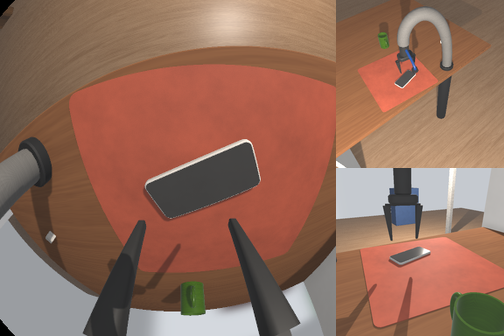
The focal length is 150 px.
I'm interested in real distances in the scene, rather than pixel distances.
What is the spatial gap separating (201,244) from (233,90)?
25.5 cm

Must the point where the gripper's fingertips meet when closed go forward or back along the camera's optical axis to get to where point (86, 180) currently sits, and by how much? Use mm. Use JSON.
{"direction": "forward", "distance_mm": 77}

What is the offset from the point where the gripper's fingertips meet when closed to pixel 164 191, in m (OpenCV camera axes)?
(-0.022, -0.024, 0.057)

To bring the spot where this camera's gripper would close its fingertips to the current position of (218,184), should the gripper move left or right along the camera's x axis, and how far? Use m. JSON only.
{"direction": "right", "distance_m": 0.045}

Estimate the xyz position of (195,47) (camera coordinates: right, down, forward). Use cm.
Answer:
(12.5, -65.8, 62.5)

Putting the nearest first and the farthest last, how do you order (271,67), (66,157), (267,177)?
(271,67) < (267,177) < (66,157)

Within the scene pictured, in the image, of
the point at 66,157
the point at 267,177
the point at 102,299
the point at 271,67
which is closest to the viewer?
the point at 102,299

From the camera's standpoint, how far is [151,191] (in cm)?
19.3

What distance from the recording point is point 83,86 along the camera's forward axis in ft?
0.49

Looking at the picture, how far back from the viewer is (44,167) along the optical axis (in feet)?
0.63

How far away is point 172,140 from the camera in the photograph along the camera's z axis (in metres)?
0.17

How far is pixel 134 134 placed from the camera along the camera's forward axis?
0.17 meters

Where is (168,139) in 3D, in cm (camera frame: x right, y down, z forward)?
(0.0, -3.2, 16.9)

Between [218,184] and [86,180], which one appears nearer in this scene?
[218,184]

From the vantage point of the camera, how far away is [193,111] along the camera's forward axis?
15.2cm

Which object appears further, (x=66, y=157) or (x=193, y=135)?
(x=66, y=157)

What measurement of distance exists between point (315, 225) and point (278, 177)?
24.2 centimetres

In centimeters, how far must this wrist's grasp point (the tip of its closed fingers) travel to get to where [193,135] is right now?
9.5

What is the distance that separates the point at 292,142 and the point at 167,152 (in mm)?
168

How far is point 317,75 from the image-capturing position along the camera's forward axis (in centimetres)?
10.0

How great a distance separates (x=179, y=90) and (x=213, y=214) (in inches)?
6.99

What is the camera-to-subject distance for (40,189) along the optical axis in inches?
9.49

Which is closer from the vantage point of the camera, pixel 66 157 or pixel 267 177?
pixel 267 177

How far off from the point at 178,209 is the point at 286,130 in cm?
18.1

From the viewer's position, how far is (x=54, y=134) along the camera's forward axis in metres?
0.18

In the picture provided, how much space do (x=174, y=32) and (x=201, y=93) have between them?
0.81 meters

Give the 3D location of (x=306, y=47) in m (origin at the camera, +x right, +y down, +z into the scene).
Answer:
(0.894, -0.839, 0.447)
